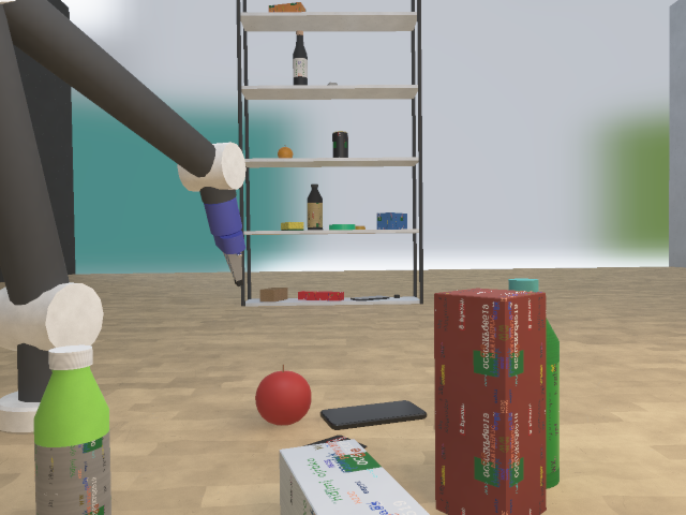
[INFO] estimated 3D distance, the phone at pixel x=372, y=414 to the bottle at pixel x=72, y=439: 42.4 centimetres
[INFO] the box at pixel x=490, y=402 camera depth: 43.2 centimetres
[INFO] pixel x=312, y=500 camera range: 34.5 centimetres
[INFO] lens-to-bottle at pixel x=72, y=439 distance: 38.1 centimetres
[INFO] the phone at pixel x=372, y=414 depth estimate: 72.1 centimetres
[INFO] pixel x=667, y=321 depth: 158.6 centimetres
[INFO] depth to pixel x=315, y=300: 216.7 centimetres
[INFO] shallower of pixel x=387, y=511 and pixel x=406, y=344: pixel x=387, y=511
